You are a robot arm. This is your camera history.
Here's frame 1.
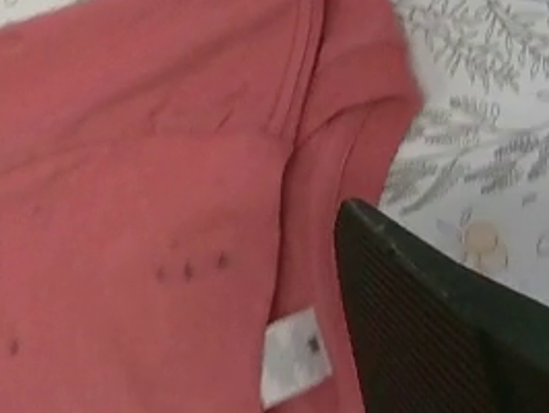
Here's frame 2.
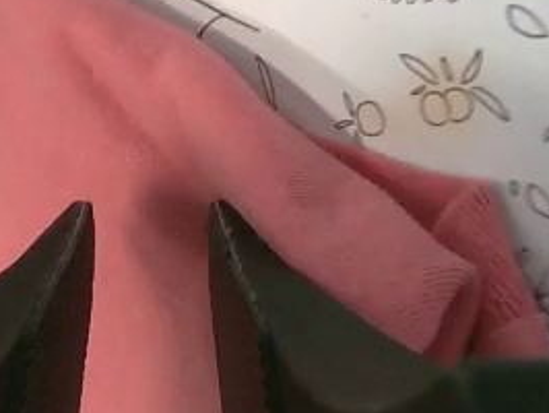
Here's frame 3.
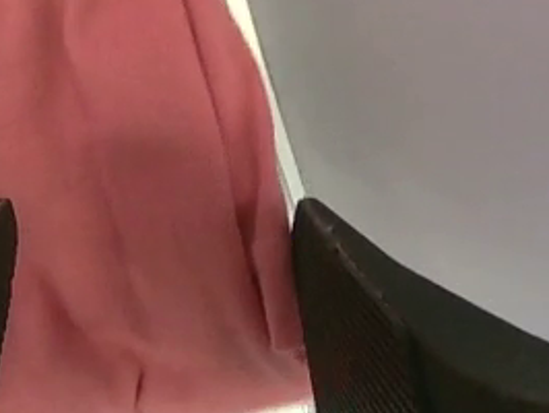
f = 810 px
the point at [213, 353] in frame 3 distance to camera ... 7.0 inches
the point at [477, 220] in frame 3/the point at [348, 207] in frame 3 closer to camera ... The point at [477, 220] in frame 3
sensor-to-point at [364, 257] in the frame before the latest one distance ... 4.7 inches
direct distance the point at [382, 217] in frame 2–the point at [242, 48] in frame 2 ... 2.0 inches
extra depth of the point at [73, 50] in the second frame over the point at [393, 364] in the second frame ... 3.9 inches
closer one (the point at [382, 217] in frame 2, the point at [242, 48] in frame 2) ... The point at [382, 217] in frame 2
